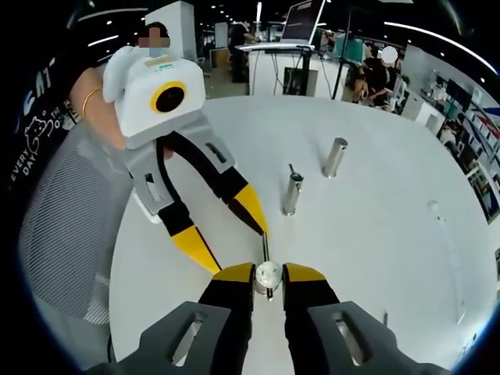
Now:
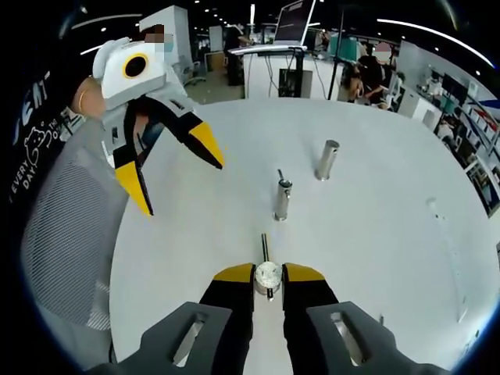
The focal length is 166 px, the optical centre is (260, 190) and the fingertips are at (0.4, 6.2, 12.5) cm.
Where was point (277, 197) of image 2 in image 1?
[287, 191]
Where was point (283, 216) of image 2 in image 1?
[292, 211]
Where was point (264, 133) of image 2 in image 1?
[270, 130]
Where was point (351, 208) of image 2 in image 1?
[358, 206]
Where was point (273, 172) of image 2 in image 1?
[280, 168]
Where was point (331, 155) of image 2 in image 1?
[339, 153]
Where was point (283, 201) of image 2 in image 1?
[293, 196]
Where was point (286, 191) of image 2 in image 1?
[297, 184]
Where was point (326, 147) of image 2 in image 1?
[334, 144]
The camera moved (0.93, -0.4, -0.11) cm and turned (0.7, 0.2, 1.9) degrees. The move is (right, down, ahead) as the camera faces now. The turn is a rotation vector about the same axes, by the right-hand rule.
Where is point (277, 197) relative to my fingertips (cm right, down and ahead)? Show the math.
Same point in image 1: (287, 191)
Lens distortion: small
Corrected for the turn = (287, 191) rotated by (-0.7, -0.2, -1.9) degrees = (286, 192)
Parallax in x = 286 − 277 = 9 px, too small to triangulate
Depth by eye ≈ 17.6 cm
Right of the camera = (x − centre x) × depth / focal length = (277 − 260) × 17.6 / 166 = 1.8 cm
Down from the camera = (y − centre y) × depth / focal length = (197 − 190) × 17.6 / 166 = 0.7 cm
Offset = (right, down, depth) − fingertips = (1.8, 0.7, 17.6) − (0.4, 6.2, 12.5) = (1.4, -5.5, 5.1) cm
Between the fingers? no
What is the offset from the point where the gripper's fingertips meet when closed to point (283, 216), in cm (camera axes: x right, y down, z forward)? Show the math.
Same point in image 1: (292, 211)
Lens distortion: small
Corrected for the turn = (292, 211) rotated by (-0.7, -0.2, -1.9) degrees = (292, 212)
Parallax in x = 292 − 283 = 9 px, too small to triangulate
Depth by eye ≈ 20.0 cm
Right of the camera = (x − centre x) × depth / focal length = (283 − 260) × 20.0 / 166 = 2.8 cm
Down from the camera = (y − centre y) × depth / focal length = (216 − 190) × 20.0 / 166 = 3.1 cm
Offset = (right, down, depth) − fingertips = (2.8, 3.1, 20.0) − (0.4, 6.2, 12.5) = (2.4, -3.1, 7.5) cm
Between the fingers? no
